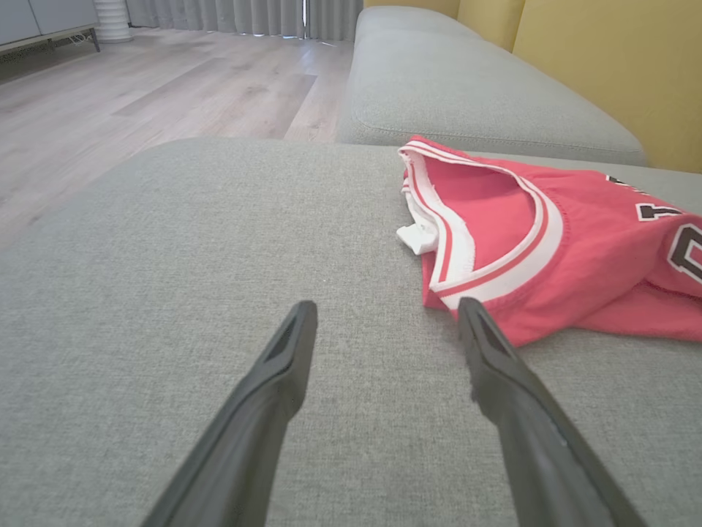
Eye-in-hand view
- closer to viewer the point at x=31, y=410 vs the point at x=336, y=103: point at x=31, y=410
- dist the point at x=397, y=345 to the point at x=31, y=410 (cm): 17.4
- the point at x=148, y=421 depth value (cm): 16.2
